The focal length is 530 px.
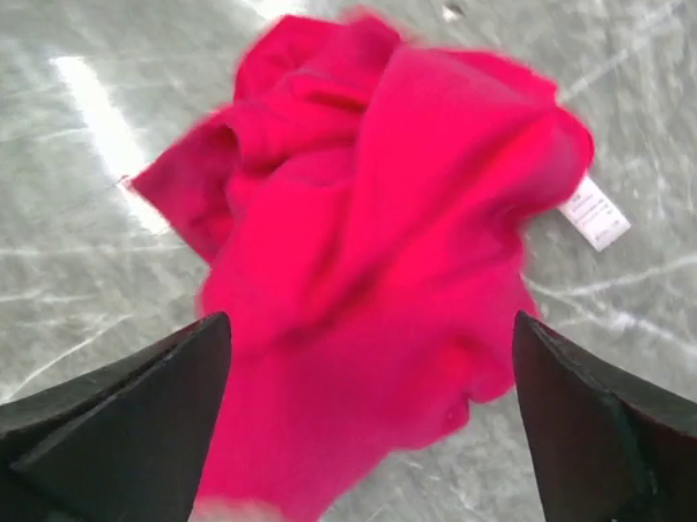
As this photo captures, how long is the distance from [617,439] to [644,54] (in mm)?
343

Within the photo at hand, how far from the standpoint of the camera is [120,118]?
33.3cm

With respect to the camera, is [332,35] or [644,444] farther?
[332,35]

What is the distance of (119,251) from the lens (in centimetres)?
33.9

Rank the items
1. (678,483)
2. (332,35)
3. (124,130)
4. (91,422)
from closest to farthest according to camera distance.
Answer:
(678,483)
(91,422)
(332,35)
(124,130)

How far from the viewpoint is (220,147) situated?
30.8cm

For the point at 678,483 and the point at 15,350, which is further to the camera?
the point at 15,350

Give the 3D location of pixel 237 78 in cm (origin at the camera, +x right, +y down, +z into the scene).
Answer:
(-6.8, -11.1, 32.9)

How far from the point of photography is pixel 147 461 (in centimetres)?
10.3

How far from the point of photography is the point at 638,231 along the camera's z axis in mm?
344

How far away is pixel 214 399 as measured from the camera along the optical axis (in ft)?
0.458

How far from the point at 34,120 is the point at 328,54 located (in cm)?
18.3

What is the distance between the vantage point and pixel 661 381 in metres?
0.352

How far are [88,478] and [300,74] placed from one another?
24.6 centimetres

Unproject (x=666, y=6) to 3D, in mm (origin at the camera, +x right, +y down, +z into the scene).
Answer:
(210, -169, 333)

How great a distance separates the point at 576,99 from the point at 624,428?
1.024 feet

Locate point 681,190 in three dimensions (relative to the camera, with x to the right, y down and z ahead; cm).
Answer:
(22.6, -4.8, 34.2)

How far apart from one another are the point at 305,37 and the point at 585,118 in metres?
0.186

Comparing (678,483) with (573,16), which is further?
(573,16)

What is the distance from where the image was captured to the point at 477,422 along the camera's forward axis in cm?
35.1

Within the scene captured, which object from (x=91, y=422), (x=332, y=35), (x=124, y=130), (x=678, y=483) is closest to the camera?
(x=678, y=483)

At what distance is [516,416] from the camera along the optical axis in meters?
0.352

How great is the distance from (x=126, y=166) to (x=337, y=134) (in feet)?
0.463
